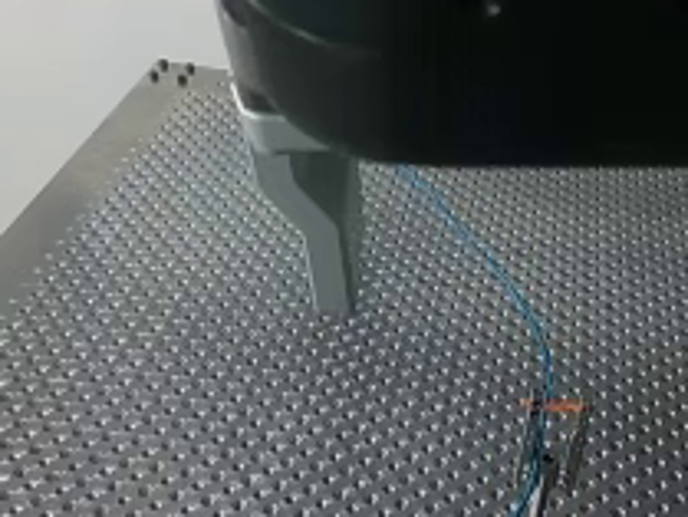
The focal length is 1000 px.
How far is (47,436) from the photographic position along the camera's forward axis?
2.265 feet

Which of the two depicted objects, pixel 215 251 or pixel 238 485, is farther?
pixel 215 251

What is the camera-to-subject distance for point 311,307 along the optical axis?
80.7cm

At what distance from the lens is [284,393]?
0.727m

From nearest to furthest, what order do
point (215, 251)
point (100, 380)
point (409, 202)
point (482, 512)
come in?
point (482, 512)
point (100, 380)
point (215, 251)
point (409, 202)

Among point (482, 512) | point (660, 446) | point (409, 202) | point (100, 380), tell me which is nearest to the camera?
point (482, 512)

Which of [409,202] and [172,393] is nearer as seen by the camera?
[172,393]

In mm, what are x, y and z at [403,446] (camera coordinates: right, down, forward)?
(41, 129, 686)

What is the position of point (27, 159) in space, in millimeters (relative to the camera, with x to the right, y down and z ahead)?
(-565, -179, 1885)

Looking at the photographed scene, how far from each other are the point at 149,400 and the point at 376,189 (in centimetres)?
33.2

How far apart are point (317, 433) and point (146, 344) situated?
15.8 cm

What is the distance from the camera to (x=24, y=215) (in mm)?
898

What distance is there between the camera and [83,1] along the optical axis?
5.465 ft

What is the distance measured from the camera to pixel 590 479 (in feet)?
2.179

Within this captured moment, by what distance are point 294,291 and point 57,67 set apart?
1.085 m

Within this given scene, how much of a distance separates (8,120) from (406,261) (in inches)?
46.97

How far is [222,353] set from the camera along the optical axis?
0.761 m

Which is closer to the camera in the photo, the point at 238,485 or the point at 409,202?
the point at 238,485

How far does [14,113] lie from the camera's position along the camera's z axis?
1826 millimetres

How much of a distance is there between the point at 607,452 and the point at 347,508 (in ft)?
0.610

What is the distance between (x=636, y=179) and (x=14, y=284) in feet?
1.916

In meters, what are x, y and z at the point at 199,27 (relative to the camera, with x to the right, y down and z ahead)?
(-0.232, -0.373, 1.652)

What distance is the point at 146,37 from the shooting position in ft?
5.518
